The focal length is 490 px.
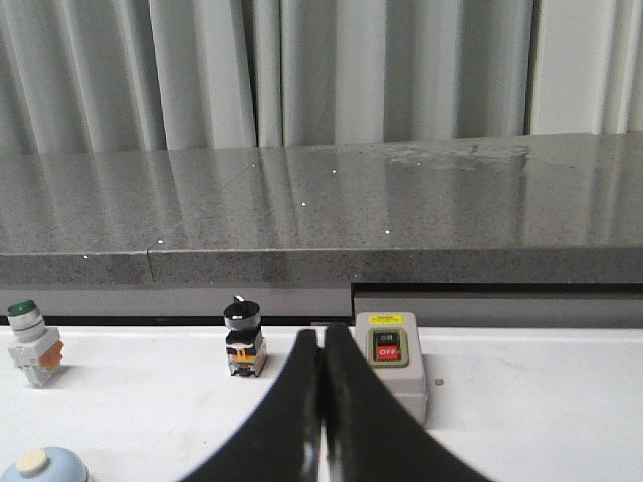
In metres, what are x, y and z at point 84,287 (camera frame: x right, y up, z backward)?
(-0.271, -0.068, -0.578)

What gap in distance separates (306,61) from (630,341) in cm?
83.8

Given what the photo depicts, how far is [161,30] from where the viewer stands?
3.547ft

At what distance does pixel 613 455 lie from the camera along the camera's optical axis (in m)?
0.363

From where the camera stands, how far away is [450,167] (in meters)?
0.842

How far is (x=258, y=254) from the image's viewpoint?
531 mm

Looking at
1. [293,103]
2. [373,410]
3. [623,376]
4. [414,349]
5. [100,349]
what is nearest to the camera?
[373,410]

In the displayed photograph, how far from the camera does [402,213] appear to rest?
620 millimetres

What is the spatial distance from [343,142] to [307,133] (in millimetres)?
88

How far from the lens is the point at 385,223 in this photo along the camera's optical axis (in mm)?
591

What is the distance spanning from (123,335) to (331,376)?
1.764ft

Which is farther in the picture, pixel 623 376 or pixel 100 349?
pixel 100 349

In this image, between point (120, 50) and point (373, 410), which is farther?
point (120, 50)

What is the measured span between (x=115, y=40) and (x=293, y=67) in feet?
1.398

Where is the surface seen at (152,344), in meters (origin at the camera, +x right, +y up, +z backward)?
(-0.182, -0.127, -0.546)

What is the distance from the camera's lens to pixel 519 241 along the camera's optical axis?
506 millimetres

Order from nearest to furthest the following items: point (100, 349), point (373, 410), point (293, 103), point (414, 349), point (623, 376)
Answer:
1. point (373, 410)
2. point (414, 349)
3. point (623, 376)
4. point (100, 349)
5. point (293, 103)

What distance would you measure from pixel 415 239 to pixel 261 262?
0.168 meters

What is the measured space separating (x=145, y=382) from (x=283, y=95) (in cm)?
76.8

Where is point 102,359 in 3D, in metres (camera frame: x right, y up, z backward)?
(-0.227, -0.138, -0.526)

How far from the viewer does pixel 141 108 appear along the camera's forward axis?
3.787 feet

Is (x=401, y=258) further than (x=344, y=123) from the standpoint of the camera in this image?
No

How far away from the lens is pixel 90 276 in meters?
0.562
